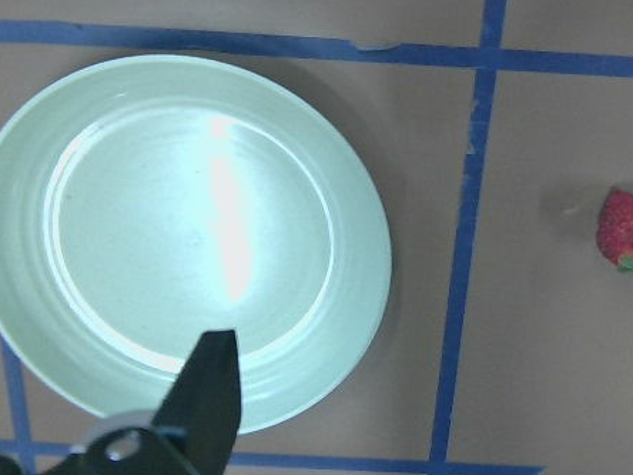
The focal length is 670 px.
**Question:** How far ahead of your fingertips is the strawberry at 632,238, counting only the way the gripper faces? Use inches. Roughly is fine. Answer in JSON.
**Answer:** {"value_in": 6}

